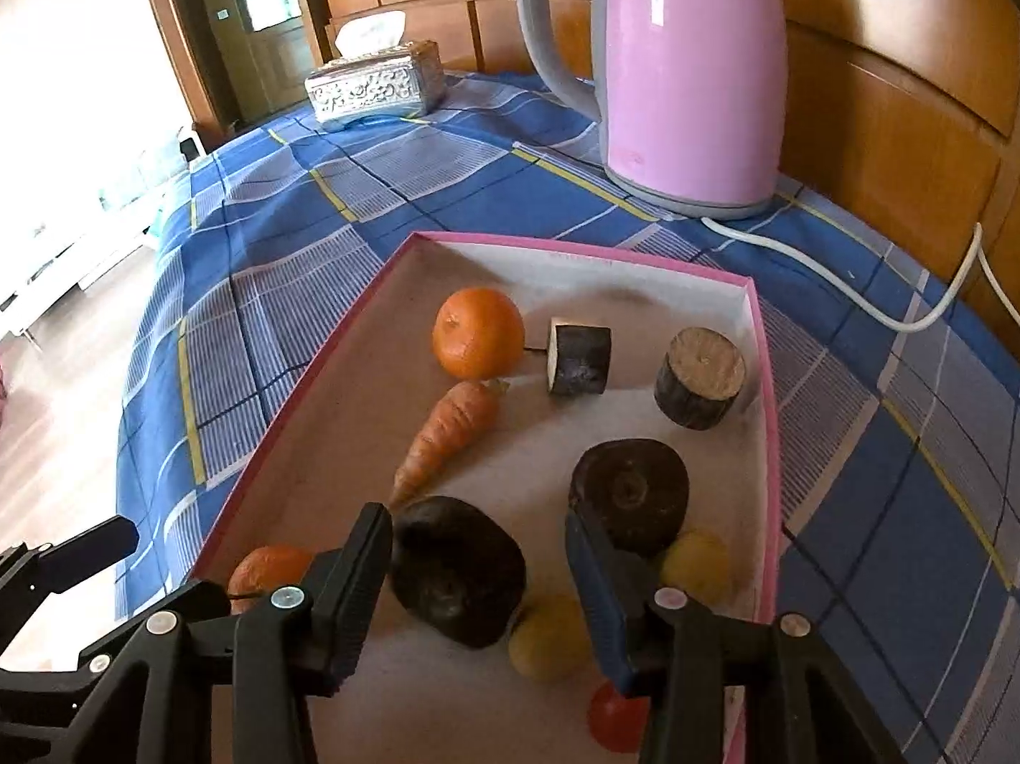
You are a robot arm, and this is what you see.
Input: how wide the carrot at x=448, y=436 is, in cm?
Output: 1.8 cm
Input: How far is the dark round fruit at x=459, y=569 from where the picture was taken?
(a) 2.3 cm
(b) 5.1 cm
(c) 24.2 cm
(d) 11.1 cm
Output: (d)
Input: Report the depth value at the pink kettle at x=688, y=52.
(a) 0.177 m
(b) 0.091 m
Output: (a)
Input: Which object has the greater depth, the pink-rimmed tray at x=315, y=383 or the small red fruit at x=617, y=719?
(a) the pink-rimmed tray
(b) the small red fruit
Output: (a)
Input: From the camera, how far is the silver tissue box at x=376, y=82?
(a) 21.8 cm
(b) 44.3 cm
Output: (b)
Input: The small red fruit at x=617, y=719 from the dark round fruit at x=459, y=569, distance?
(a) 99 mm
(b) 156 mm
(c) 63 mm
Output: (c)
